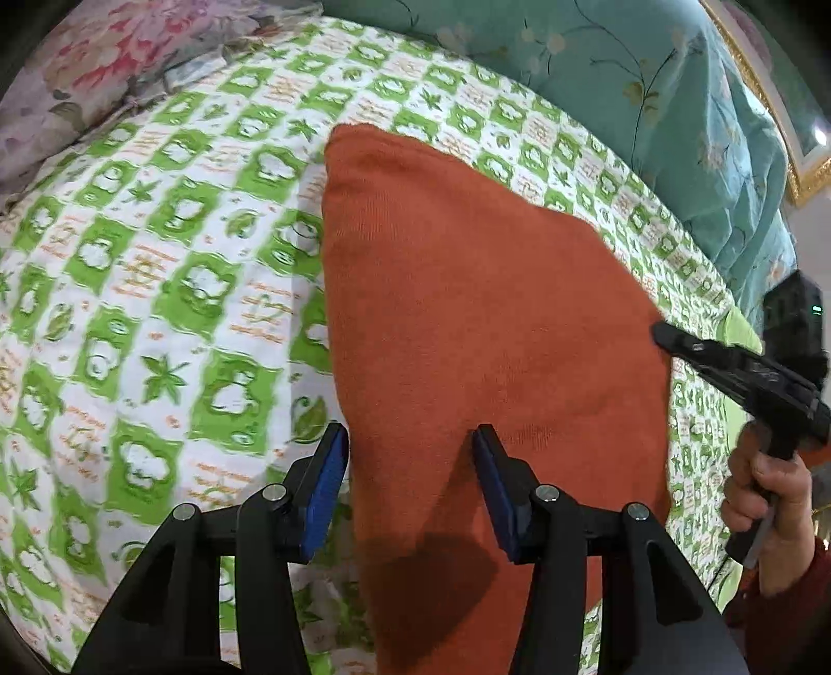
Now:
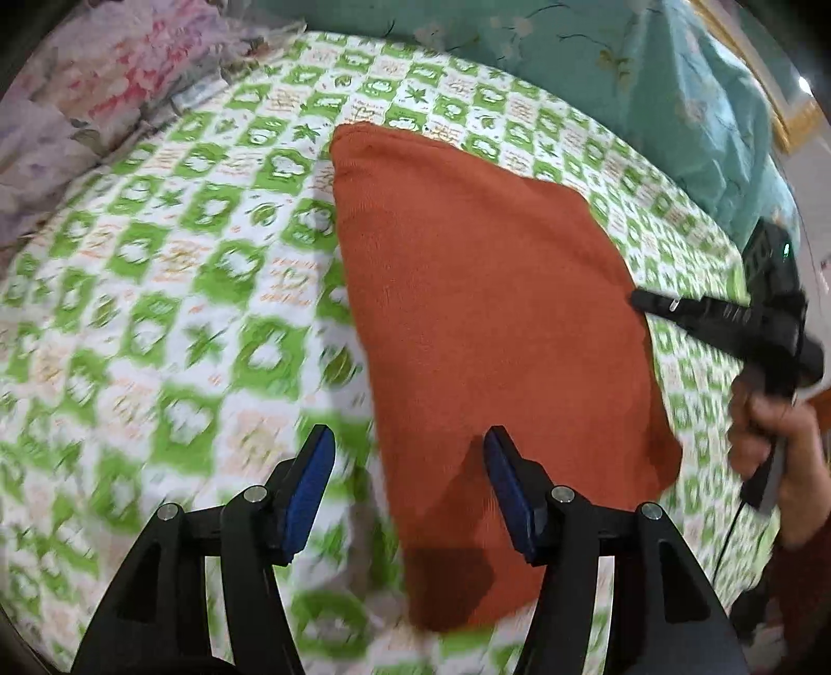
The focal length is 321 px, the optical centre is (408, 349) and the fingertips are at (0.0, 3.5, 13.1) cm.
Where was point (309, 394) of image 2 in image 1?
[277, 448]
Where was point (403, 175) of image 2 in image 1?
[407, 189]
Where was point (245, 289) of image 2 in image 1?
[213, 316]
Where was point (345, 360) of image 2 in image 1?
[320, 412]
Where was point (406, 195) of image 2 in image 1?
[408, 211]
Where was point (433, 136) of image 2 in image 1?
[443, 149]
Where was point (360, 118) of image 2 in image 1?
[364, 119]
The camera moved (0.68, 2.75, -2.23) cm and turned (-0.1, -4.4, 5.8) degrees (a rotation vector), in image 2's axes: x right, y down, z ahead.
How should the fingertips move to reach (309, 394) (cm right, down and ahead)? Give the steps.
Same point in image 1: (277, 448)
Lens distortion: too large to triangulate
Depth by eye ≈ 16.1 cm
Right of the camera ≈ -5.2 cm
Down from the camera ≈ 2.3 cm
Offset = (right, down, depth) - fingertips = (-5.2, 2.3, 16.1) - (0.0, 3.5, 13.1) = (-5.2, -1.2, 3.0) cm
Between the fingers? no
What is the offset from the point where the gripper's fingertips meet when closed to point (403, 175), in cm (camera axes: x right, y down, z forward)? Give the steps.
Same point in image 1: (407, 189)
Lens distortion: too large to triangulate
Depth by eye ≈ 18.5 cm
Right of the camera ≈ -0.3 cm
Down from the camera ≈ -11.2 cm
Offset = (right, down, depth) - fingertips = (-0.3, -11.2, 18.5) - (0.0, 3.5, 13.1) = (-0.3, -14.7, 5.4) cm
Between the fingers? no
